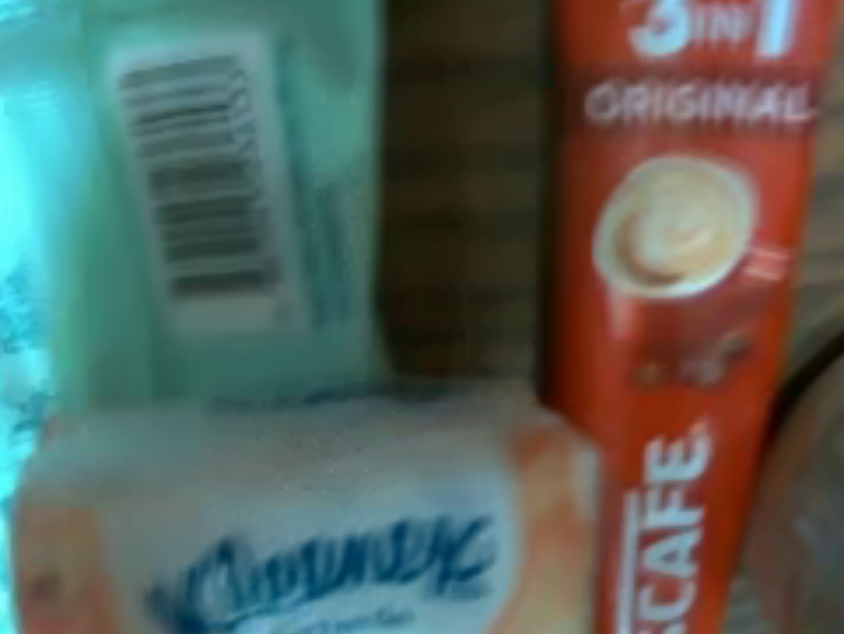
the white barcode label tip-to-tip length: 3 cm
